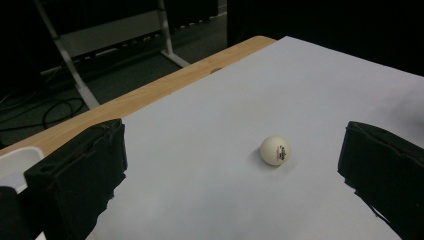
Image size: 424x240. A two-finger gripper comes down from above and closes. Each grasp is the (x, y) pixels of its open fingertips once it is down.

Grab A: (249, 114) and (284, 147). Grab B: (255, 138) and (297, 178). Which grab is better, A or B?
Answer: B

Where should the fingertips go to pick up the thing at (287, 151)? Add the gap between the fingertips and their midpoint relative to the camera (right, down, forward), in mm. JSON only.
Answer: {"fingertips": [[252, 151], [296, 163]], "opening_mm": 61, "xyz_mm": [85, 52, 298]}

